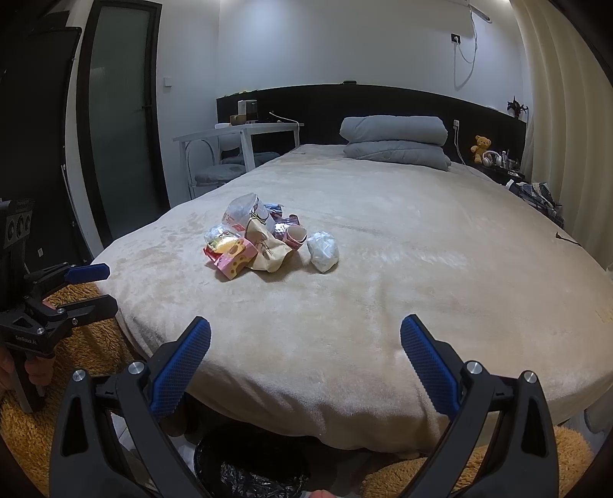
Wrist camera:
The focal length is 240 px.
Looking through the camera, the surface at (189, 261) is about 37.7 cm away.
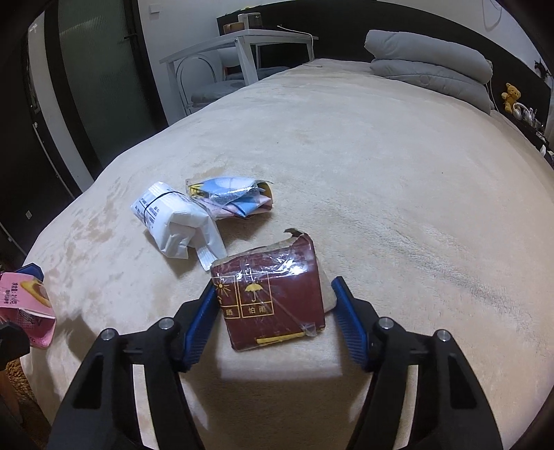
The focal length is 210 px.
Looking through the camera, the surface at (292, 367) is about 9.3 cm away.
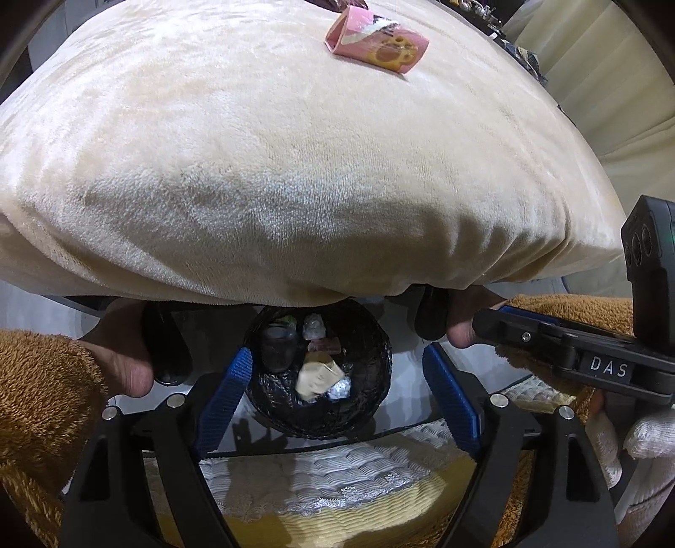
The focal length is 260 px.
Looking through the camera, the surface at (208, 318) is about 48.3 cm away.
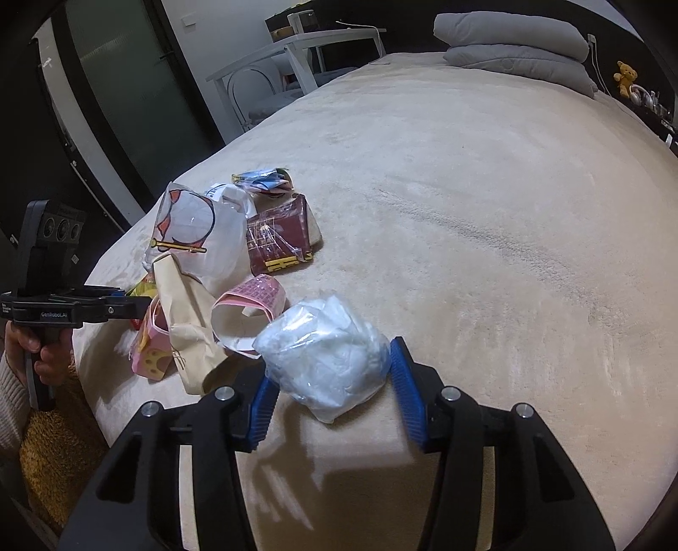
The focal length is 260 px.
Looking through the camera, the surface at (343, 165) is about 25.8 cm away.
